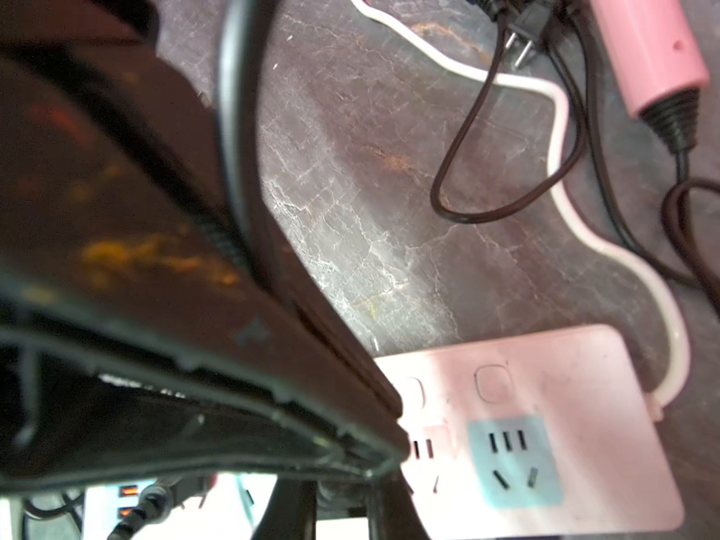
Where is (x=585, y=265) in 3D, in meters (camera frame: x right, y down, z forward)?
(0.132, -0.003, 0.186)

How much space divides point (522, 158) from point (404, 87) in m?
0.100

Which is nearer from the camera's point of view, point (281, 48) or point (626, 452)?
point (626, 452)

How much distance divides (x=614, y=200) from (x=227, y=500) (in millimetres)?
272

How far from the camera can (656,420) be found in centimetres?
15.0

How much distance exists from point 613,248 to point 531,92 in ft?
0.383

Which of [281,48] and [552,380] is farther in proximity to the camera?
[281,48]

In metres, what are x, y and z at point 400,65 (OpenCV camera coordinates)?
(0.031, -0.150, 0.238)

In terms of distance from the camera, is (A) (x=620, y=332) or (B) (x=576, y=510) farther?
(A) (x=620, y=332)

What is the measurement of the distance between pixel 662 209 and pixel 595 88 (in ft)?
0.261

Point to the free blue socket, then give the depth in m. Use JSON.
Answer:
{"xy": [514, 460], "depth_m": 0.144}

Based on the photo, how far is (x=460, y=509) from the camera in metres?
0.143

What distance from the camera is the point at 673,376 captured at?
0.505 ft

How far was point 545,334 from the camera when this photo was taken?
15.5 cm

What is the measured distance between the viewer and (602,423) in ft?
0.465

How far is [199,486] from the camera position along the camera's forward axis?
158 mm

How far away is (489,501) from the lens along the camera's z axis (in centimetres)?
14.2

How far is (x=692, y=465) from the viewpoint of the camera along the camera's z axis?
159 millimetres
